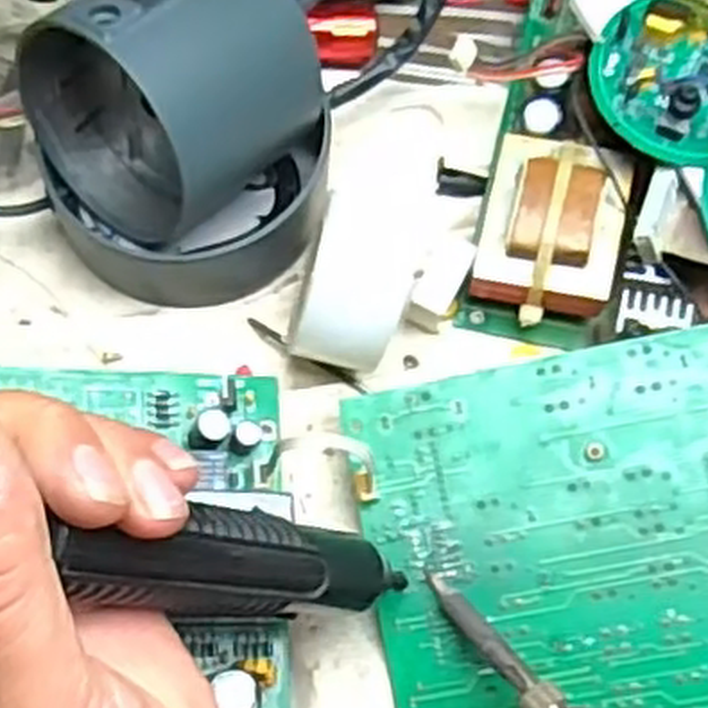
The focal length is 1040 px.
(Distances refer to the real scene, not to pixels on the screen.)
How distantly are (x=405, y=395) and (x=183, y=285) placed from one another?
0.103 metres

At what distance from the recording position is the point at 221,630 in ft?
1.109

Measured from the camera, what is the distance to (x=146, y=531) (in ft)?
0.723

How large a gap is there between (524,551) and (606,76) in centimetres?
16.9

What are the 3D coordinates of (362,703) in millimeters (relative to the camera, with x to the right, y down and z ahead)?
(3, 118, 342)

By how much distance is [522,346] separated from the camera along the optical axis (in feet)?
1.312

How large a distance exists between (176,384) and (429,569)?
0.109 m

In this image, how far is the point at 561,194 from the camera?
380mm

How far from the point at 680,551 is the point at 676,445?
3.4 cm

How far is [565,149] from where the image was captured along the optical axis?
39.0 centimetres

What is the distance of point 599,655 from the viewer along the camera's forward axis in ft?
1.099

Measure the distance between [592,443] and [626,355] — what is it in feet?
0.103

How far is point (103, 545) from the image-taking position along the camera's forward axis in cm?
22.3

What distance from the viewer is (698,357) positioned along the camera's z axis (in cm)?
35.5

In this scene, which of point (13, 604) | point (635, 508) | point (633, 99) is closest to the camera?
point (13, 604)

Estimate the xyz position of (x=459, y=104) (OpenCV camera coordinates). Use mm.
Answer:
(41, -97, 430)

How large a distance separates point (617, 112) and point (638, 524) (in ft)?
0.471

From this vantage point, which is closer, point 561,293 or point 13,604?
point 13,604

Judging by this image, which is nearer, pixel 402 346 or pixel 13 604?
pixel 13 604

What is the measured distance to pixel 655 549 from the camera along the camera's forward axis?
0.341m

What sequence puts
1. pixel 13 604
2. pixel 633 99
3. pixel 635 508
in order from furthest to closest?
pixel 633 99
pixel 635 508
pixel 13 604

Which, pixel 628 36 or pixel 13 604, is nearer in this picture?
pixel 13 604

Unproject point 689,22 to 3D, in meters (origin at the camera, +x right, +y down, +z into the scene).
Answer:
(0.114, -0.112, 0.383)
